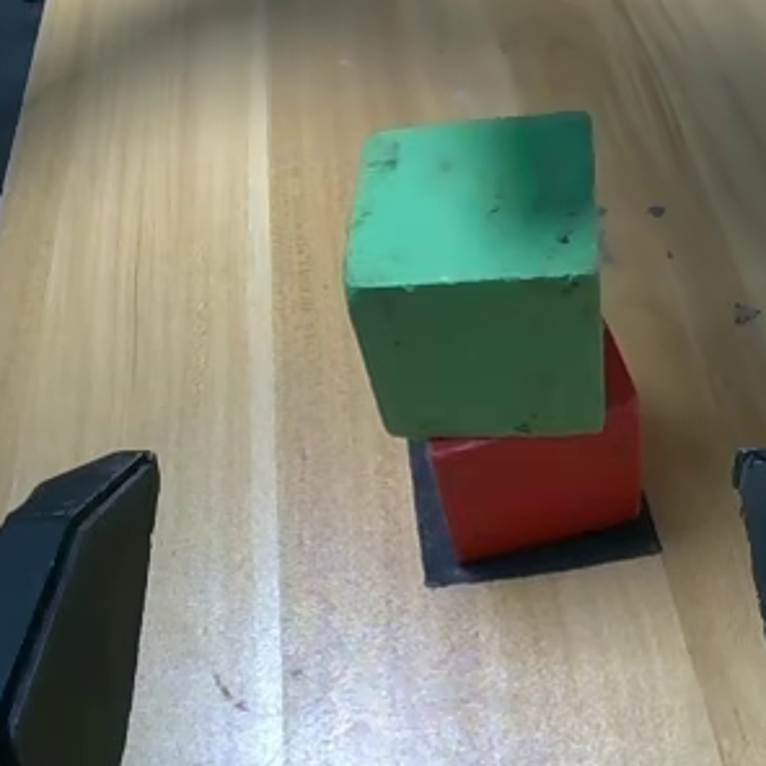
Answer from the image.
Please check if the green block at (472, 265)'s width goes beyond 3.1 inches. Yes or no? No
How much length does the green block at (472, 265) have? About 2.2 inches
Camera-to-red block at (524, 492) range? About 8.0 inches
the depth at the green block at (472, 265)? About 6.4 inches
